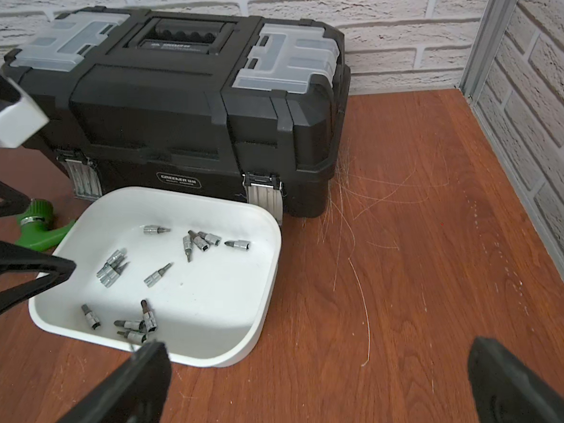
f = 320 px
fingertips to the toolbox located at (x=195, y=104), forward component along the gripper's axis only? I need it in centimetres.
26.6 centimetres.

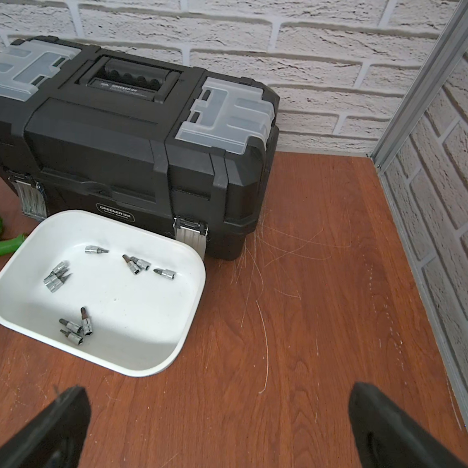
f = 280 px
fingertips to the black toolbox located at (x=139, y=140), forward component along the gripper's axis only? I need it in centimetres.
26.7 centimetres.

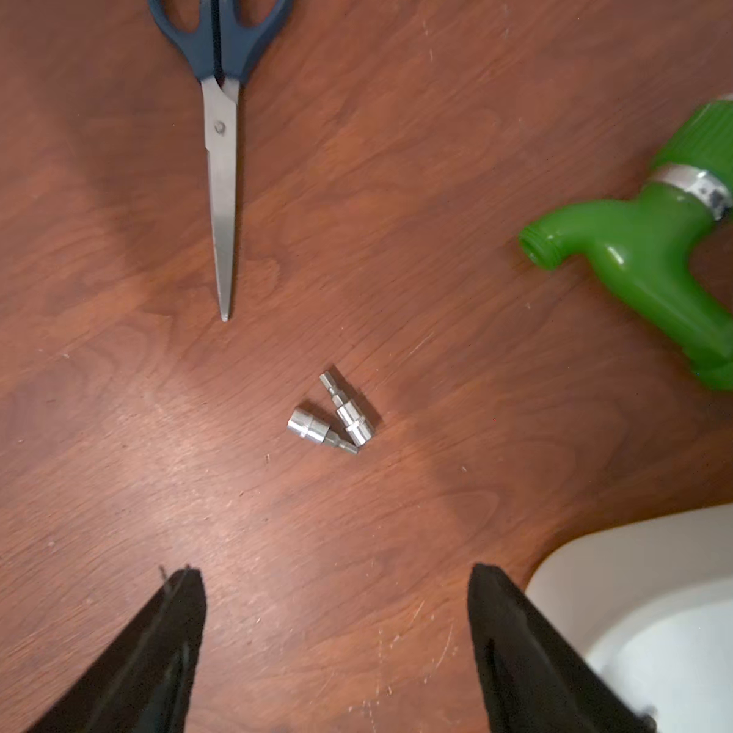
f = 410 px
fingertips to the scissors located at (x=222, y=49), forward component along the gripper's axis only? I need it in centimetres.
15.0 centimetres.

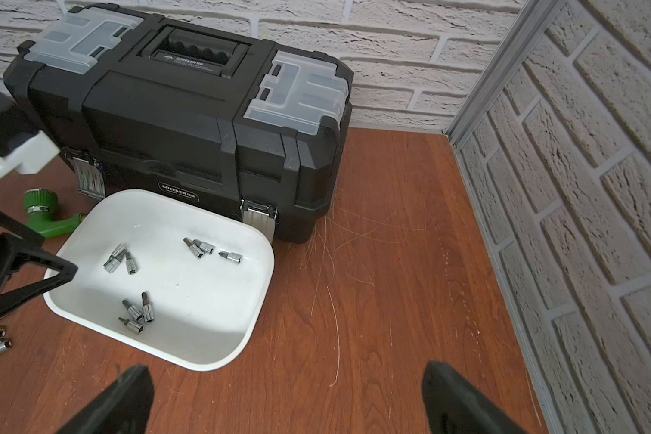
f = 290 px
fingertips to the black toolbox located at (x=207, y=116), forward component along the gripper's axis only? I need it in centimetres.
25.7 centimetres.

